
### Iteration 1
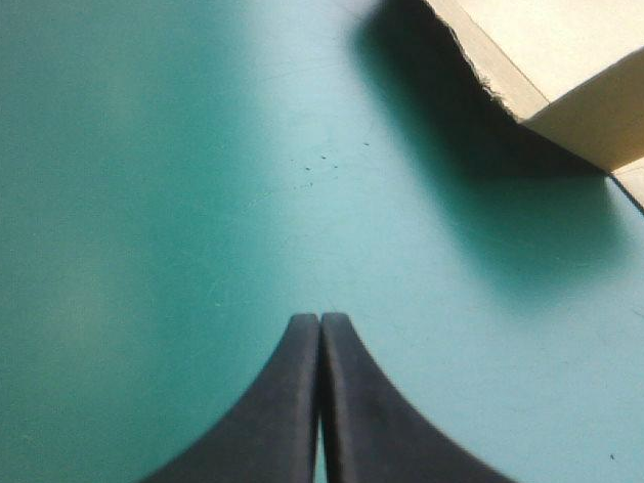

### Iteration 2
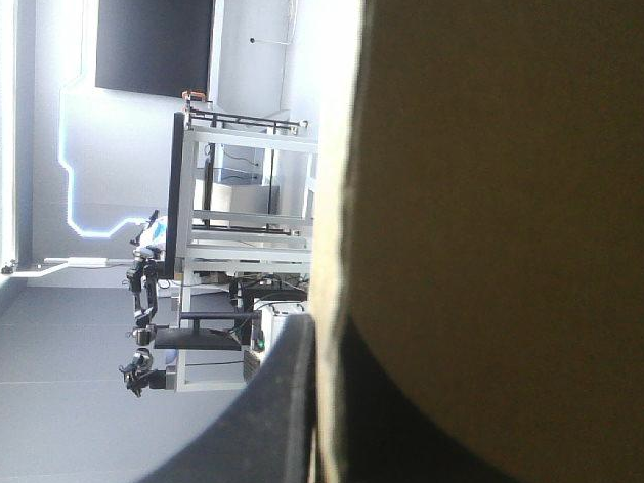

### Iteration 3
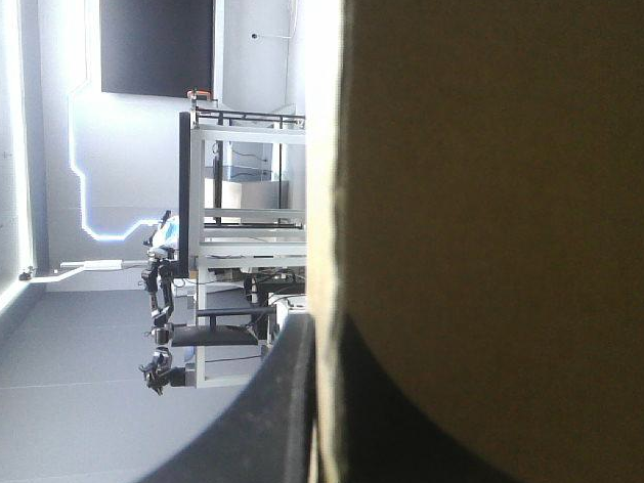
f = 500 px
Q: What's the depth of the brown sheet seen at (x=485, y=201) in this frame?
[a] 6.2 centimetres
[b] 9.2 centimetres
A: [b]
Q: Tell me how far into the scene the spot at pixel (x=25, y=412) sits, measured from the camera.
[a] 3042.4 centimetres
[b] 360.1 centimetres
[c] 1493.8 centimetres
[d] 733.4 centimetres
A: [b]
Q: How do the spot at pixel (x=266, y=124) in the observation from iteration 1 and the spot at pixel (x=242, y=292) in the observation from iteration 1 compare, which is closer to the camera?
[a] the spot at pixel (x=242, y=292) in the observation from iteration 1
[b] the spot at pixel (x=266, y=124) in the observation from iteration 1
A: [a]
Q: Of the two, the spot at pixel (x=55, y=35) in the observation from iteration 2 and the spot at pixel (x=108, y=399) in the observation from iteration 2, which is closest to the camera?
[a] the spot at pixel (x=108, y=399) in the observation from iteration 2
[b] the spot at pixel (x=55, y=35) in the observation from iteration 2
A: [a]
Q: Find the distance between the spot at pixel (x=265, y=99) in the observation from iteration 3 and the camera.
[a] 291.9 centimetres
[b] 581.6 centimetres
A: [b]
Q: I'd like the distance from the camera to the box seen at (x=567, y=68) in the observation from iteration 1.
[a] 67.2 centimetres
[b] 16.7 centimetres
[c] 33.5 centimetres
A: [c]
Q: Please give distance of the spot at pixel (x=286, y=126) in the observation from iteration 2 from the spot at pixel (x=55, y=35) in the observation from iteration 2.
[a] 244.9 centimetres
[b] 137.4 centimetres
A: [a]
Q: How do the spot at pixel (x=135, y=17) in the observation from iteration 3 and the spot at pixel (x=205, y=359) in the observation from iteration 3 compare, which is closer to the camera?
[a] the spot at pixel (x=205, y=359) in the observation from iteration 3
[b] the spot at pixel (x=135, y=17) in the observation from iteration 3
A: [a]
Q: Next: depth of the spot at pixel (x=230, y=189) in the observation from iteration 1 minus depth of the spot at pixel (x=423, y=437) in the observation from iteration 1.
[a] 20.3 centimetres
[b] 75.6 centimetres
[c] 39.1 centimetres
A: [a]
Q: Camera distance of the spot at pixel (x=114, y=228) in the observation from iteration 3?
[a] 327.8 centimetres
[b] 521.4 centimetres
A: [b]
